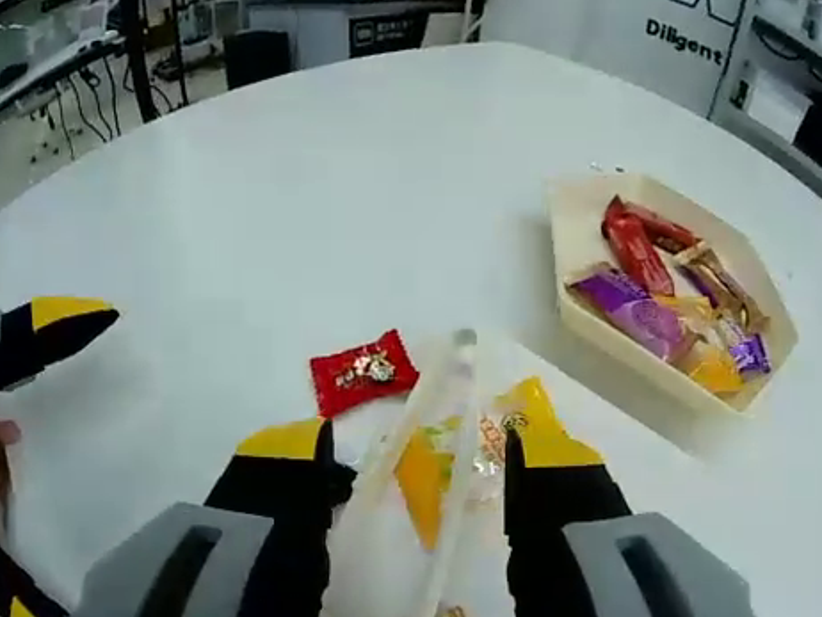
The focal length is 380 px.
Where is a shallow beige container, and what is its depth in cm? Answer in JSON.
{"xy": [579, 203], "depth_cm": 25.6}
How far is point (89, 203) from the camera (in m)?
0.259
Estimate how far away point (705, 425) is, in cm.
14.3
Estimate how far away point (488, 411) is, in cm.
15.4
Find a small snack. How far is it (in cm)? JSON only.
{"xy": [607, 288], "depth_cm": 18.6}
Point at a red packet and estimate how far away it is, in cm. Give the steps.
Pixel: (370, 372)
Edge pixels: (315, 391), (407, 357)
Apparent size = √((407 − 315)² + (391 − 357)²) = 98 px
Real size ≈ 4.3 cm
Distance from the camera = focal length × real size / apparent size = 380 × 4.3 / 98 = 16.7 cm
